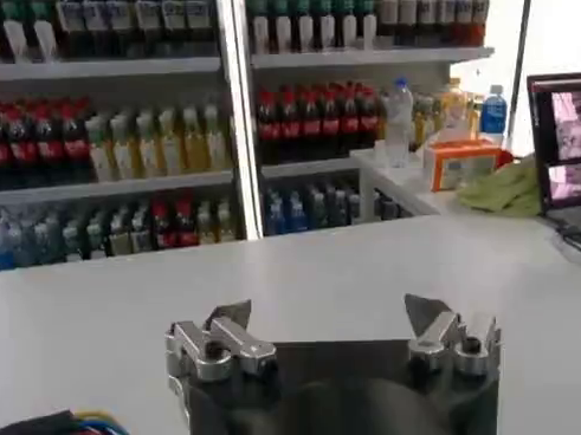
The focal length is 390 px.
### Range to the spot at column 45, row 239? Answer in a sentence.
The camera is separated from the spot at column 45, row 239 by 132 cm.

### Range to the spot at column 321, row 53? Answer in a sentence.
The camera is separated from the spot at column 321, row 53 by 128 cm.

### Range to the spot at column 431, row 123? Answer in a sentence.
The camera is separated from the spot at column 431, row 123 by 141 cm.

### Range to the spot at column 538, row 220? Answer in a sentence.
The camera is separated from the spot at column 538, row 220 by 65 cm.

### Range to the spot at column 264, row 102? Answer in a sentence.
The camera is separated from the spot at column 264, row 102 by 132 cm.

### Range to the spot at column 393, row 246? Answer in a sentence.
The camera is separated from the spot at column 393, row 246 by 59 cm.

